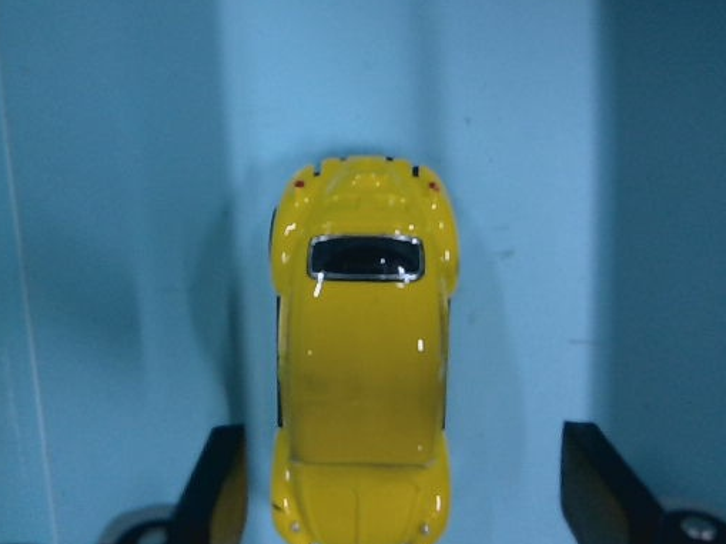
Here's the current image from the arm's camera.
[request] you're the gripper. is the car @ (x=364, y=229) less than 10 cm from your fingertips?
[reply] Yes.
